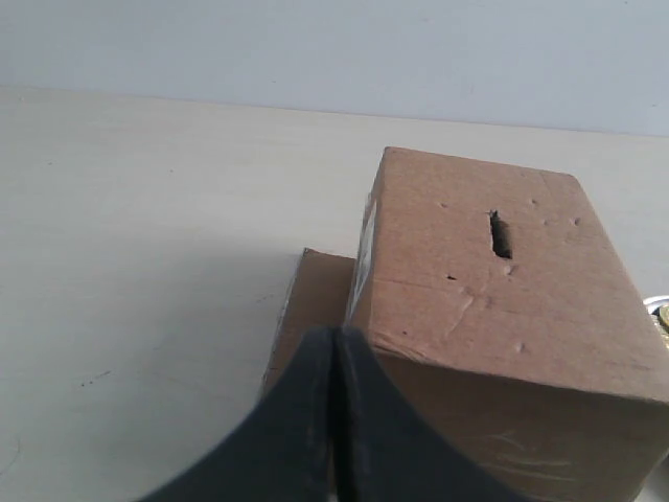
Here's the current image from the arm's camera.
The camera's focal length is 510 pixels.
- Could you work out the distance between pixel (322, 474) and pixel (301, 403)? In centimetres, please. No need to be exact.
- About 2 centimetres.
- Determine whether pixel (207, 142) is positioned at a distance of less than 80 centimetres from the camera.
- yes
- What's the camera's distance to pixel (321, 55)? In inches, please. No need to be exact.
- 24 inches from the camera.
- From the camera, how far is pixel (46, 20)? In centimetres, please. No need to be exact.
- 59 centimetres, roughly.
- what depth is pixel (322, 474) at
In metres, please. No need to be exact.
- About 0.06 metres from the camera.
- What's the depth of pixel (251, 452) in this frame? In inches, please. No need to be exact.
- Depth: 3 inches.
